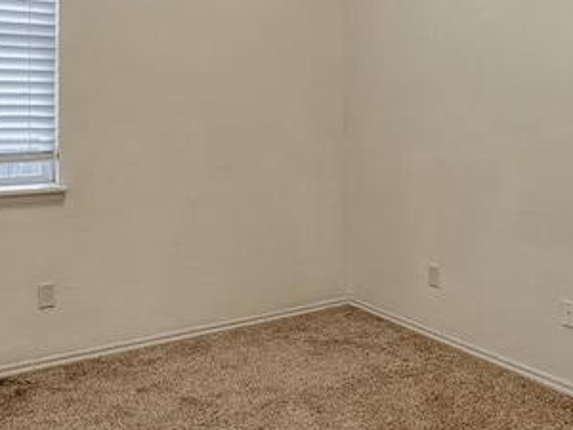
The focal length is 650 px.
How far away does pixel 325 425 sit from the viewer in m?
2.50

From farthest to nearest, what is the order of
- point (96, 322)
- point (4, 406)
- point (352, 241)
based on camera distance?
1. point (352, 241)
2. point (96, 322)
3. point (4, 406)

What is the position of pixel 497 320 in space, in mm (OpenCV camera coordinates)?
(964, 467, 3048)

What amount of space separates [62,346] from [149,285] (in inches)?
18.8

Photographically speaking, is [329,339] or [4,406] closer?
[4,406]

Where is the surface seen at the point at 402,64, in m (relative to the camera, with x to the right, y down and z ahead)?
(0.62, -0.81, 3.39)

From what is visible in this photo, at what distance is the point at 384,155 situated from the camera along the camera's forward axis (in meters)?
3.58

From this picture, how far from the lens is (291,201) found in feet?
12.2

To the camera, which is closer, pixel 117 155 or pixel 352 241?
pixel 117 155

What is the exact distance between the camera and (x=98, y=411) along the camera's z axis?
2.61 m

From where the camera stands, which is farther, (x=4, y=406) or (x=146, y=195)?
(x=146, y=195)

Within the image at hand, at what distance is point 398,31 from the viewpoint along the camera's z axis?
3.39 metres

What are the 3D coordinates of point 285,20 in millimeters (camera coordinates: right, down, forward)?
(-4, -1090, 3525)

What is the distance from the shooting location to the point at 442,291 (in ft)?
10.9

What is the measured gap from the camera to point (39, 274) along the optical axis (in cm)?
299

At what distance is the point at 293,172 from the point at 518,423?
176 cm

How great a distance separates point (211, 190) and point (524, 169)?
1.55 m

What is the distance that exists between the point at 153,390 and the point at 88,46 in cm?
154

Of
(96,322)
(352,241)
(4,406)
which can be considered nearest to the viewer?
(4,406)

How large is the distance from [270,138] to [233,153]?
243mm

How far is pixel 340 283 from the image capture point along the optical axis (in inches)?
157

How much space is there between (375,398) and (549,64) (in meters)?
1.55

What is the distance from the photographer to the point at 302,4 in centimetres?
358
